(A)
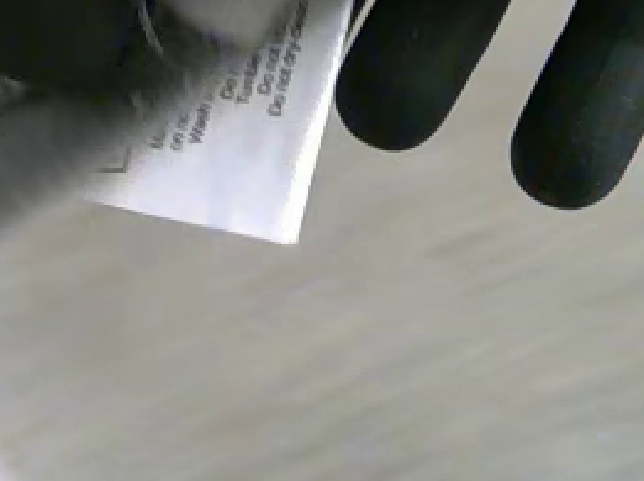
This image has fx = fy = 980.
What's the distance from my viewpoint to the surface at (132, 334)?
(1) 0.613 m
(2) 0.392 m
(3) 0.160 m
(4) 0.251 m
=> 1
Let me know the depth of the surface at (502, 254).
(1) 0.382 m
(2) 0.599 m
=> 2
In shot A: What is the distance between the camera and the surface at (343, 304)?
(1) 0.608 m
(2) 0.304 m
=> 1
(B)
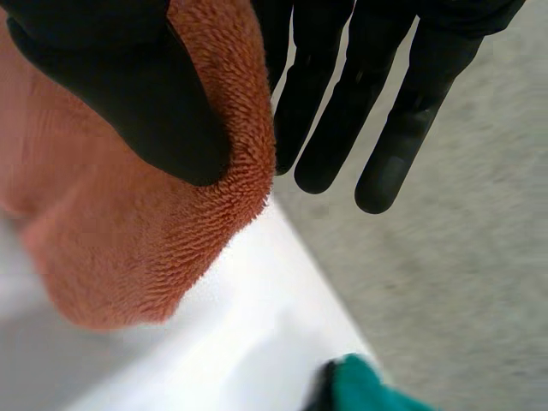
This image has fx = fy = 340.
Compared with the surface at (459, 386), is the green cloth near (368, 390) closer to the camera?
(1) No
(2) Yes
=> 2
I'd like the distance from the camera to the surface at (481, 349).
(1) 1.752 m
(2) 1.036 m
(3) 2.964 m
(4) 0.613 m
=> 4
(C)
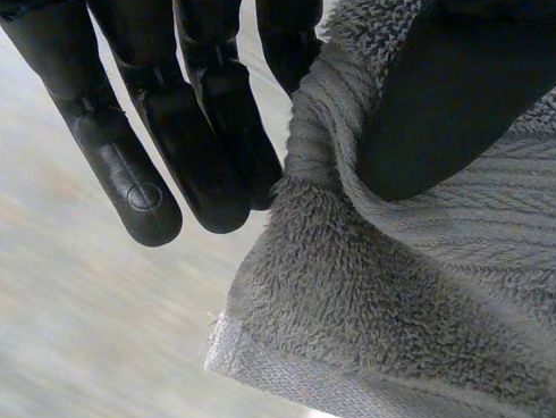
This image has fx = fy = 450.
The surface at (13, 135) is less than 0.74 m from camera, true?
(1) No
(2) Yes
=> 2
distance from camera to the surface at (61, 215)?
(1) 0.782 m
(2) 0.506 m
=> 2
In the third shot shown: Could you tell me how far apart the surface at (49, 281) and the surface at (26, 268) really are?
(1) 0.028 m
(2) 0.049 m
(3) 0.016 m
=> 1
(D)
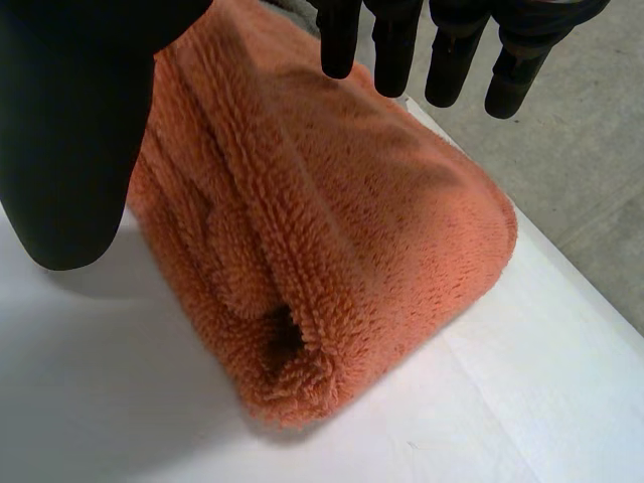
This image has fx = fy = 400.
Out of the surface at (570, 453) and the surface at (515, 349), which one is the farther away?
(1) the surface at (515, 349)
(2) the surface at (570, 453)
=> 1
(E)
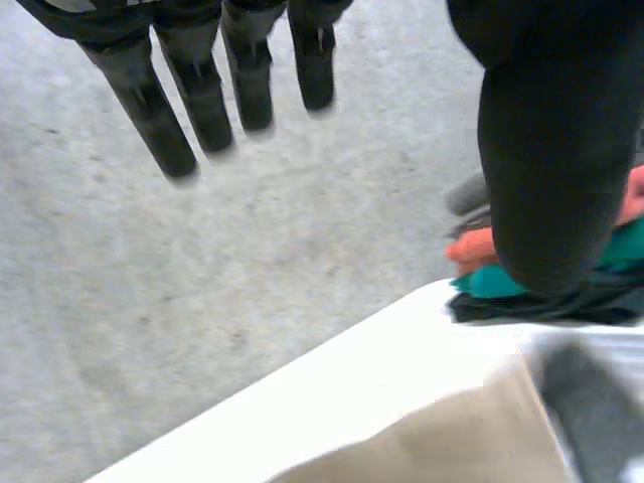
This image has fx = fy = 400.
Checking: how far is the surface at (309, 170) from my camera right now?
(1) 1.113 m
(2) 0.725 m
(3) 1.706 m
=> 2
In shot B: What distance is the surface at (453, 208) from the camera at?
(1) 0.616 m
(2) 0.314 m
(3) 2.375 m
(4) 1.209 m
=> 1
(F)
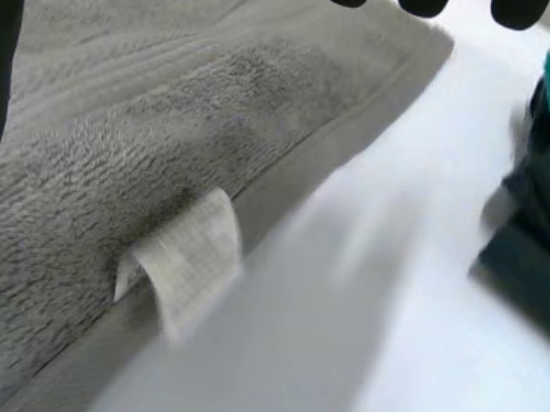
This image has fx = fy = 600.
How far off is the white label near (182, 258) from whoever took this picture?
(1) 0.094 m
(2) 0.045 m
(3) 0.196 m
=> 3
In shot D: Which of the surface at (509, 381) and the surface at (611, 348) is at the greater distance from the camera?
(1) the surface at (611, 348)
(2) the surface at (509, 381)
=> 1
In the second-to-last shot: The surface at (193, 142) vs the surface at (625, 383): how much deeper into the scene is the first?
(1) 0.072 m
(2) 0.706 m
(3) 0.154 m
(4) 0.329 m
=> 4
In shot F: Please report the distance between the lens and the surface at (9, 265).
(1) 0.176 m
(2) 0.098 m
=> 1
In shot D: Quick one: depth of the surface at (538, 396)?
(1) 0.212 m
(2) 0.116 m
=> 1
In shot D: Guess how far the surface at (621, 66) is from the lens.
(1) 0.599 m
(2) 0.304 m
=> 1
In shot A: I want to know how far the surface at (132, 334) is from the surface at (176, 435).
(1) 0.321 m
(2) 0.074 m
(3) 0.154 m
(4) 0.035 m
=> 2
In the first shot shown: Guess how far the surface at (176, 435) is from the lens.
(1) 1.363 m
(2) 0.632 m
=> 2
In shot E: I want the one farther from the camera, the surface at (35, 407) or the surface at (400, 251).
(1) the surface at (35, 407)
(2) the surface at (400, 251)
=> 2
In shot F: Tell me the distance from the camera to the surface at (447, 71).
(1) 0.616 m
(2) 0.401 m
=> 2
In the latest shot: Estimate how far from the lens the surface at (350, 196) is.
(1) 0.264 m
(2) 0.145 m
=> 1
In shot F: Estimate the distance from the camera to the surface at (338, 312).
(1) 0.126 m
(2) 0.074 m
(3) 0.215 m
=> 3
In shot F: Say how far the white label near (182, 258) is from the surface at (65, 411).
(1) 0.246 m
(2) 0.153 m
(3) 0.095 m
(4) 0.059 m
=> 4
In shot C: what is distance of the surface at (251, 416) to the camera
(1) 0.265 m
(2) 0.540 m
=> 2
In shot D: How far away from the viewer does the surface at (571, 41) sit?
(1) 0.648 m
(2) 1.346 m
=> 1
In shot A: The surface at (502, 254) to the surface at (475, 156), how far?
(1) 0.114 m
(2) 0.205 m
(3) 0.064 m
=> 3
